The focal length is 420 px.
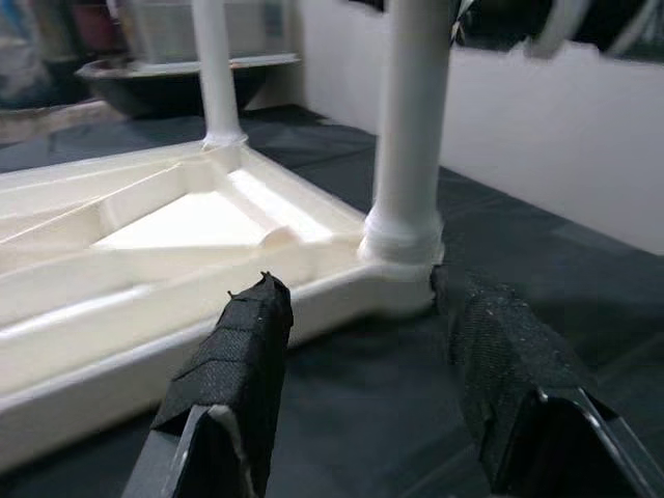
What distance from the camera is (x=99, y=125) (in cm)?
73.5

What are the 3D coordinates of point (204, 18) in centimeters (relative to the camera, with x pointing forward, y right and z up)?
(45.8, -14.3, 25.0)

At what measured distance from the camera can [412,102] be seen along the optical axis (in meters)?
0.221

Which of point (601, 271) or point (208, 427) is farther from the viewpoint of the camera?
point (601, 271)

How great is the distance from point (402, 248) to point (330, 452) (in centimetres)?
12.2

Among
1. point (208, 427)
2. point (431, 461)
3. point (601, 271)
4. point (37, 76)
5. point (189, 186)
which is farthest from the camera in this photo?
point (37, 76)

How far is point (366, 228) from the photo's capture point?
265mm

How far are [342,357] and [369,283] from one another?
4.7 cm

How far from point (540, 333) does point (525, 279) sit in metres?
0.259

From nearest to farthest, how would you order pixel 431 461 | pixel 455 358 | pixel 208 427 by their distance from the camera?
pixel 208 427, pixel 455 358, pixel 431 461

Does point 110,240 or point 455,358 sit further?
point 110,240

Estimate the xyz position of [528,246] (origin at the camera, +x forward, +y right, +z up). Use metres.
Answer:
(0.356, 0.162, 0.002)

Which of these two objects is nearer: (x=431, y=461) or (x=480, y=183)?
(x=431, y=461)

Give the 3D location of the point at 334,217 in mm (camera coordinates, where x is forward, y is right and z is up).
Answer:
(343, -1, 25)

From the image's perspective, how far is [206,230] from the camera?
1.154 feet

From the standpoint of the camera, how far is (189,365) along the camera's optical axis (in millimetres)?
69

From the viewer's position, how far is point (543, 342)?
6.9 cm

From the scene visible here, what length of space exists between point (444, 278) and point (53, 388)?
0.162m

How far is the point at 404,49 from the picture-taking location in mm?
211

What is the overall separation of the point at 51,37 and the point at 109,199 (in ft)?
2.660

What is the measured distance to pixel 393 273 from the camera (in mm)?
257

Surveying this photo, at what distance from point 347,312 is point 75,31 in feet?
3.435

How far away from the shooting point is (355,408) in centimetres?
20.3
